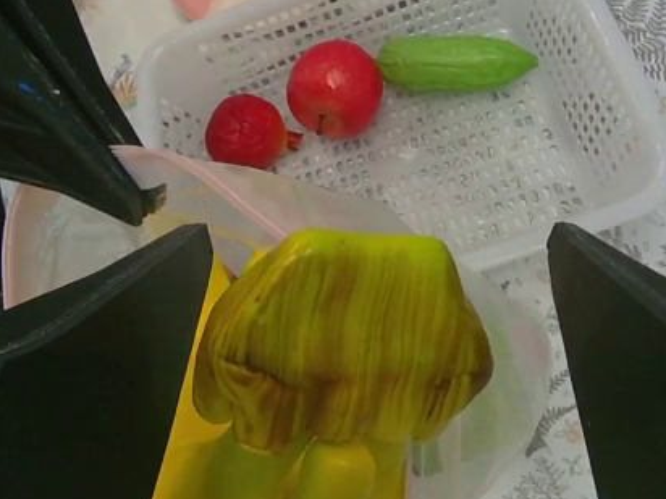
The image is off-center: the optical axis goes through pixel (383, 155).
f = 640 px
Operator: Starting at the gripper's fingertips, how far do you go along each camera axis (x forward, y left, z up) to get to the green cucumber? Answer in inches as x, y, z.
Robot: (14.4, -1.1, 3.7)
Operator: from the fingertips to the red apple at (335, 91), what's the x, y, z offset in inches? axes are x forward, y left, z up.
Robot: (13.5, 1.4, 2.7)
